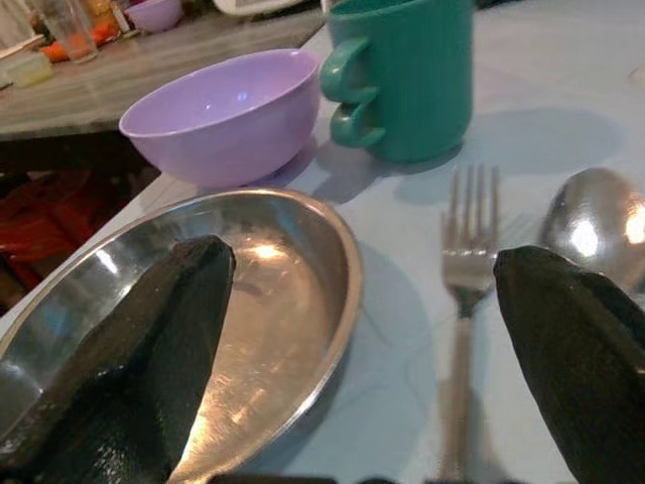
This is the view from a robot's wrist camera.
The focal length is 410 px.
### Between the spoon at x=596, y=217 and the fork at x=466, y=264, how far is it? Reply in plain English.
About 2.0 inches apart.

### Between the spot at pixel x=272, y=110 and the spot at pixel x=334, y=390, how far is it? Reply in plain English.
About 5.9 inches apart.

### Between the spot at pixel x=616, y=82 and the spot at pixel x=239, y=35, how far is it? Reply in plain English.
About 23.6 inches apart.

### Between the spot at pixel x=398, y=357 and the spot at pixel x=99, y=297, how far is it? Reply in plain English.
About 6.0 inches apart.

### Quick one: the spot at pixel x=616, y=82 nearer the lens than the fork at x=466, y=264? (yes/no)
no

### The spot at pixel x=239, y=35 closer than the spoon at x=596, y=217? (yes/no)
no

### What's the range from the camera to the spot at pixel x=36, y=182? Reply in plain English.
Its depth is about 43.6 inches.

